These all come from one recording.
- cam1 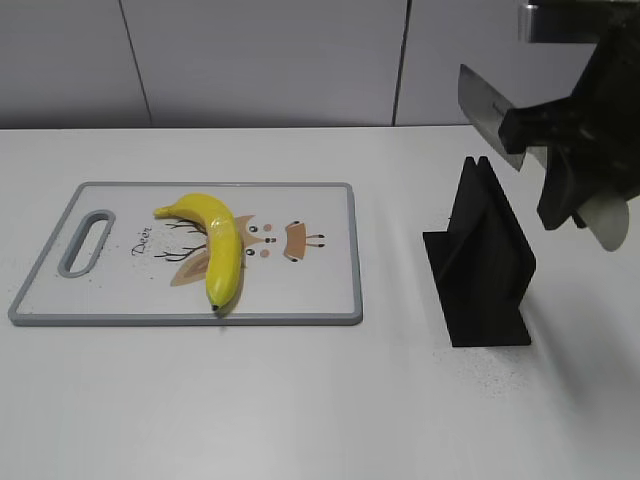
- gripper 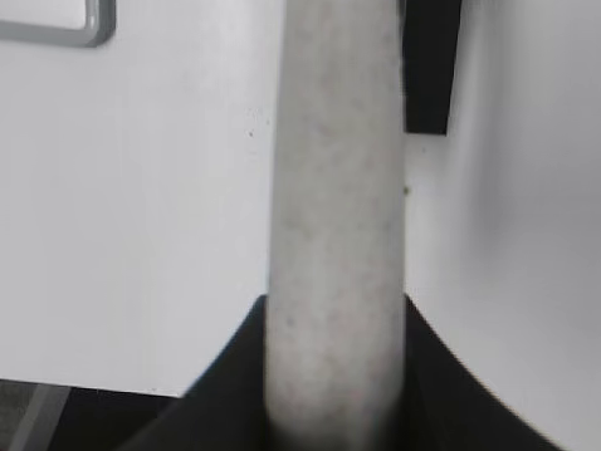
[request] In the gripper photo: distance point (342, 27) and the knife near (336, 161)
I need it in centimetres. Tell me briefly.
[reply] Best guess: 1.6 centimeters.
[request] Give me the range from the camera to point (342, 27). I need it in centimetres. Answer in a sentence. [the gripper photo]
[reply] Point (342, 27) sits about 7.5 centimeters away.
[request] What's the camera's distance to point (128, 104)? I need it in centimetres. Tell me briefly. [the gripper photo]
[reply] Depth: 31.0 centimeters.
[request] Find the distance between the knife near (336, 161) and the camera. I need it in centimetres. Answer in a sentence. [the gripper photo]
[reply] It's about 7.4 centimeters away.
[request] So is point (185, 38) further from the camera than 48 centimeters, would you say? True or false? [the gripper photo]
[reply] False
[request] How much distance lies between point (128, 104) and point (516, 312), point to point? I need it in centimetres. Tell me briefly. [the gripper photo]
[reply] Roughly 22.4 centimeters.
